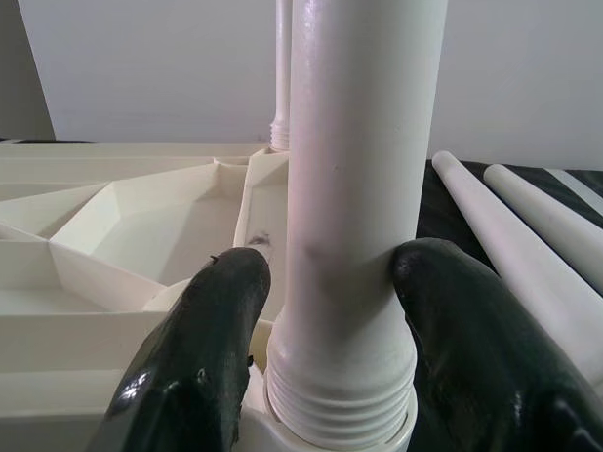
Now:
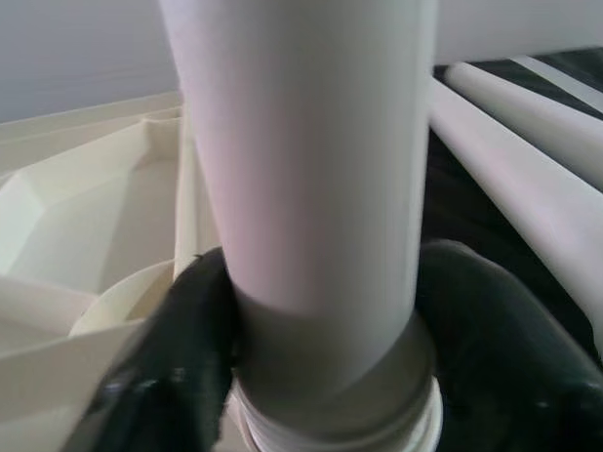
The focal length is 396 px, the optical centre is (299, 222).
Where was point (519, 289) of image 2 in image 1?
on the gripper
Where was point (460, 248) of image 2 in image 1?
on the gripper
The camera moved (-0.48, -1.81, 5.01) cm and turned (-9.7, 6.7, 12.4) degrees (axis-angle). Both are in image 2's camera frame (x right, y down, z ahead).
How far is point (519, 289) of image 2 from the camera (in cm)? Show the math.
In image 1: it moves with the camera, so can't triangulate
Depth ≈ 6.5 cm
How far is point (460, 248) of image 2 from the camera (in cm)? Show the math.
In image 1: it moves with the camera, so can't triangulate
Depth ≈ 7.4 cm
